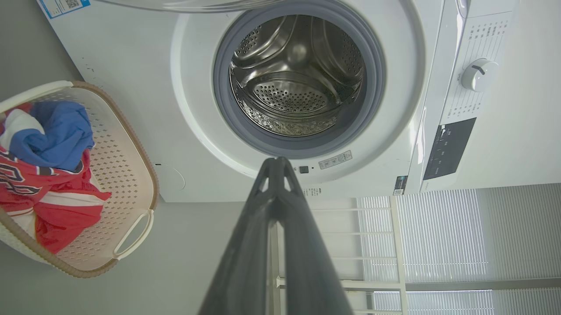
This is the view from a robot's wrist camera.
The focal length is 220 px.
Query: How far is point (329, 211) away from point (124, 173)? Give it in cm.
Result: ~179.6 cm
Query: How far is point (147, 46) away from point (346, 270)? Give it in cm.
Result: ~208.8 cm
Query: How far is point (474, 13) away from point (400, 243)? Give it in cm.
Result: ~184.9 cm
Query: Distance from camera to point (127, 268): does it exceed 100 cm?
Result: no
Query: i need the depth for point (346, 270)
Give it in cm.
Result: ~185.6 cm
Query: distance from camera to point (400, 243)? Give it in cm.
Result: ~174.3 cm
